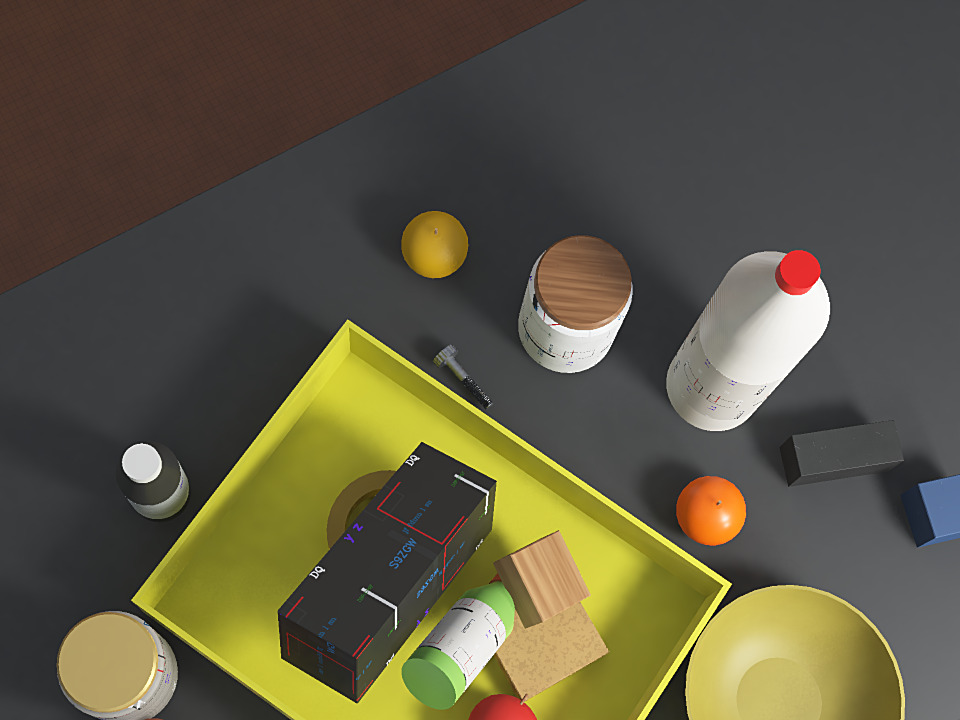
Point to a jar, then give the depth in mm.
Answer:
[574,303], 1319 mm

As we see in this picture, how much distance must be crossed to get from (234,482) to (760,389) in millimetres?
451

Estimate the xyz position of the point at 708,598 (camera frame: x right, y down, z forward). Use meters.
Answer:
(0.200, 0.208, 1.365)

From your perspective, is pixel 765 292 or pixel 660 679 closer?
pixel 765 292

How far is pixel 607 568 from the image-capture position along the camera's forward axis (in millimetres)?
1388

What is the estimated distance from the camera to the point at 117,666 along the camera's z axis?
122.4cm

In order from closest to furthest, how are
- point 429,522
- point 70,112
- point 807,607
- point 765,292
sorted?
point 765,292
point 429,522
point 807,607
point 70,112

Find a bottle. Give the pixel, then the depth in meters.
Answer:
(460,645), 1.249 meters

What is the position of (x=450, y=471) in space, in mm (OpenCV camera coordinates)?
(-25, 93, 1302)

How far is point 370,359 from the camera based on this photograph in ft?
4.627

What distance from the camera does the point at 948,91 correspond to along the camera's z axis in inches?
61.05

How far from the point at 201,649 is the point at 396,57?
1157 millimetres

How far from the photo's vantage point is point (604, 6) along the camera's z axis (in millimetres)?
1554

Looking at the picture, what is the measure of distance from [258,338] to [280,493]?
0.147 metres

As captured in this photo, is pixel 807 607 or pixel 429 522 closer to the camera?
pixel 429 522

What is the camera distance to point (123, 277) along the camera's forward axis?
144.1 cm

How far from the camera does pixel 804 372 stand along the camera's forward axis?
57.31 inches

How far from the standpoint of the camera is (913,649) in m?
1.387

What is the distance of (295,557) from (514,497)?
0.201 meters
